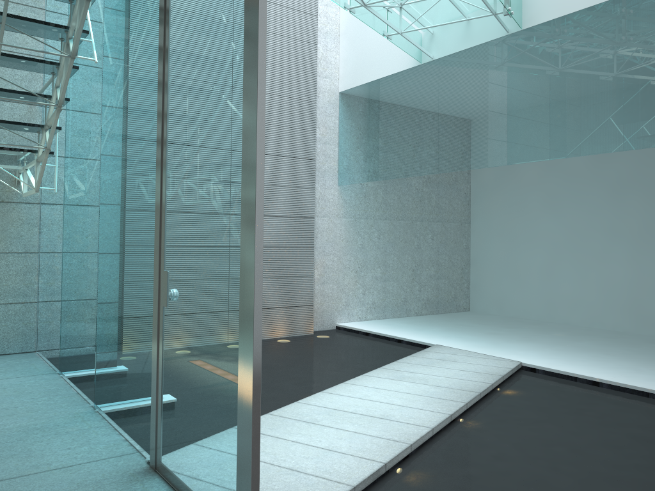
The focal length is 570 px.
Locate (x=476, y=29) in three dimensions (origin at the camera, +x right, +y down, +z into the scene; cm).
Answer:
(129, -170, 492)

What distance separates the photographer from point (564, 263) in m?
6.67

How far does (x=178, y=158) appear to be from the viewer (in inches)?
85.9

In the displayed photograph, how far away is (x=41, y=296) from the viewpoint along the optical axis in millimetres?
4488

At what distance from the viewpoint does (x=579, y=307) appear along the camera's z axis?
650 cm

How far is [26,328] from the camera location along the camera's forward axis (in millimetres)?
4585

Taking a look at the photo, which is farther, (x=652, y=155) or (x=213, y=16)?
(x=652, y=155)

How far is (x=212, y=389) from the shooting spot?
188cm

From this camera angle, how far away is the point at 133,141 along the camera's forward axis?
2659 mm

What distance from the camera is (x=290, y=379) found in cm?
406

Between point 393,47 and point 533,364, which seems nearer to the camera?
point 533,364

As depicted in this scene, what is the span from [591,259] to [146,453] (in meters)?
5.52

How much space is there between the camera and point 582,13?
4132 mm

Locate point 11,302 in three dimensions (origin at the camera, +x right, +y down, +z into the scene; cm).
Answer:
(-252, 61, 452)

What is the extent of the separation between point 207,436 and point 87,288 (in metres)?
1.73

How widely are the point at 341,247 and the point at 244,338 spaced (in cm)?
483

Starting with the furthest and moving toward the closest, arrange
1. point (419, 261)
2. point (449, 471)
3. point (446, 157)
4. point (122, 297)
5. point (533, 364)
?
point (419, 261) → point (446, 157) → point (533, 364) → point (122, 297) → point (449, 471)

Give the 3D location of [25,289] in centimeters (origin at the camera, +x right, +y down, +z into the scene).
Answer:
(-244, 52, 458)

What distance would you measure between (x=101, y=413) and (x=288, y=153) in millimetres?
3469

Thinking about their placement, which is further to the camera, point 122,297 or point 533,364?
point 533,364

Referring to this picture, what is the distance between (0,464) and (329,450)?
4.46 ft

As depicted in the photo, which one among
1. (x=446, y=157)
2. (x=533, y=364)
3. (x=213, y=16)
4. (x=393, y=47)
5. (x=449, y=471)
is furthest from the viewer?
(x=393, y=47)

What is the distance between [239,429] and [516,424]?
6.46 feet
